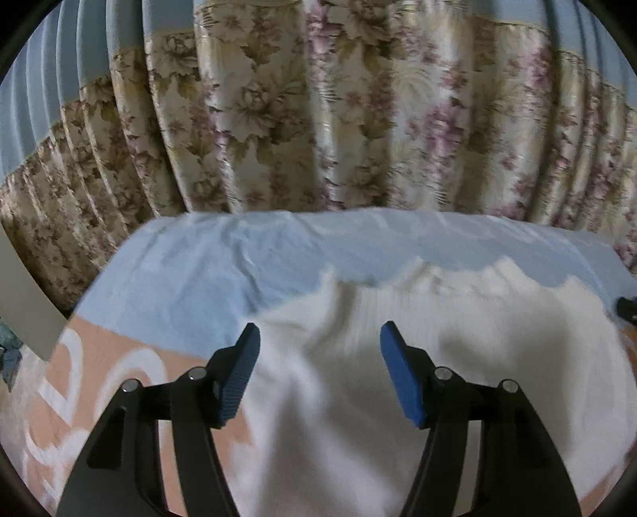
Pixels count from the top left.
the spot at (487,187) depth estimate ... 479 millimeters
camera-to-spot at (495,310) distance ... 197 millimeters
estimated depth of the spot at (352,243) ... 292 millimeters
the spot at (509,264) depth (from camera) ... 236 millimeters
